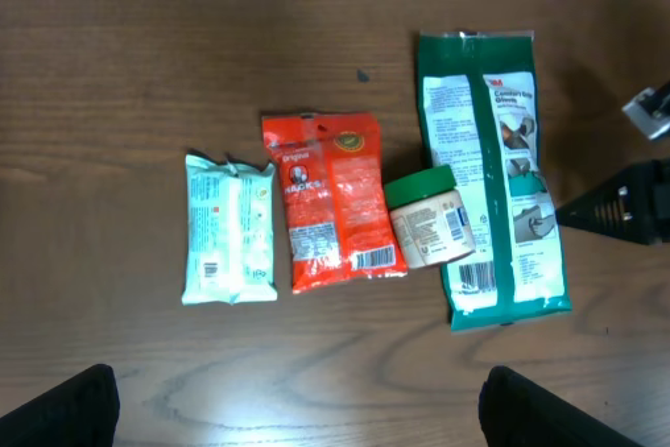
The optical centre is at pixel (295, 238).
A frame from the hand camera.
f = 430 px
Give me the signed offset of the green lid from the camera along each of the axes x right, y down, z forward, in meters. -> [0.119, -0.048, 0.374]
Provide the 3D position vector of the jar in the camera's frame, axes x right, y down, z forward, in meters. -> [0.118, -0.008, 0.373]
